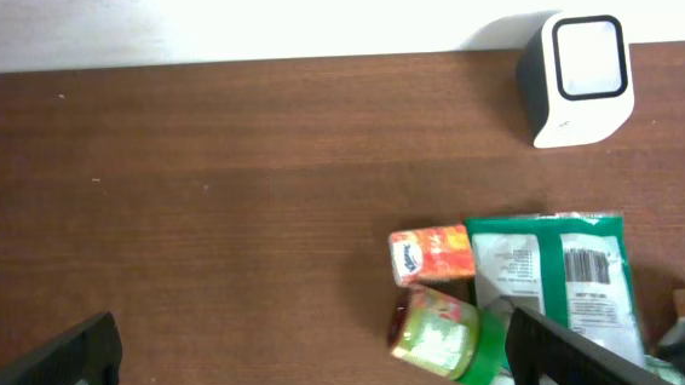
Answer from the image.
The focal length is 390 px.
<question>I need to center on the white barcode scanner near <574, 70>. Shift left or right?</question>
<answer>Right</answer>
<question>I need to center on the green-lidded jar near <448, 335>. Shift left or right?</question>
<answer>Right</answer>
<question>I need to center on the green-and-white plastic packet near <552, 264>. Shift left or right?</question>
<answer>Right</answer>
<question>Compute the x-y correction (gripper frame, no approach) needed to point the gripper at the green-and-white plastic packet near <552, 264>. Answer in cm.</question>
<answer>Right: 22.0 centimeters, down: 14.7 centimeters</answer>
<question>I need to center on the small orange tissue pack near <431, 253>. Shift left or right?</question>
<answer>Right</answer>
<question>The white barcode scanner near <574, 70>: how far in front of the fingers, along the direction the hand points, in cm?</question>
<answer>34.3 centimeters</answer>
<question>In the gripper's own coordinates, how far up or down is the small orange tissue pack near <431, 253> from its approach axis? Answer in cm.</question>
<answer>Down: 13.0 centimeters</answer>
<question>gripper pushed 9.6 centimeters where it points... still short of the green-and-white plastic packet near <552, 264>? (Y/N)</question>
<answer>Y</answer>
